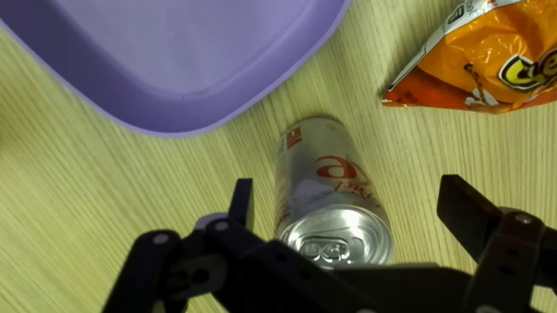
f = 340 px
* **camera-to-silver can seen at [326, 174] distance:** 170 mm
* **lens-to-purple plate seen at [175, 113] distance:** 226 mm
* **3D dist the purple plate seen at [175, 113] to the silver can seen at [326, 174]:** 113 mm
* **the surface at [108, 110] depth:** 209 mm
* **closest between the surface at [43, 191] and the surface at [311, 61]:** the surface at [311, 61]
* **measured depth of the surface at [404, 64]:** 224 mm
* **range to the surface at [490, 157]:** 255 mm
